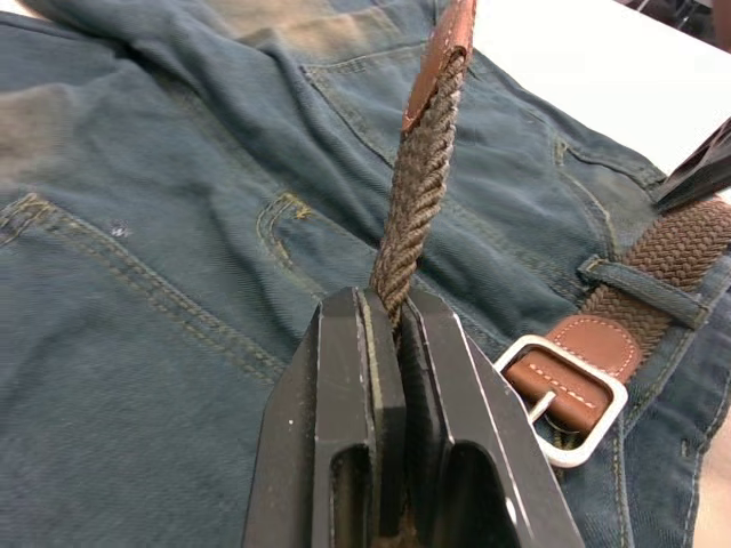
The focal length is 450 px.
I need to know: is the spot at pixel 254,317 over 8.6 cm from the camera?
yep
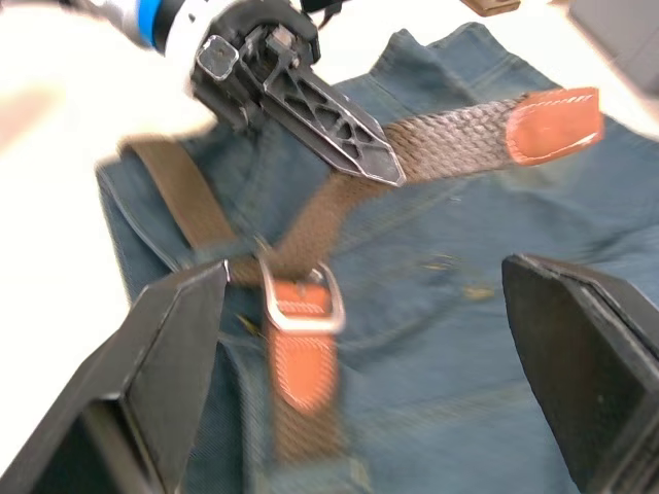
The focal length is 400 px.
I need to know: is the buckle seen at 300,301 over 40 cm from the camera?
nope
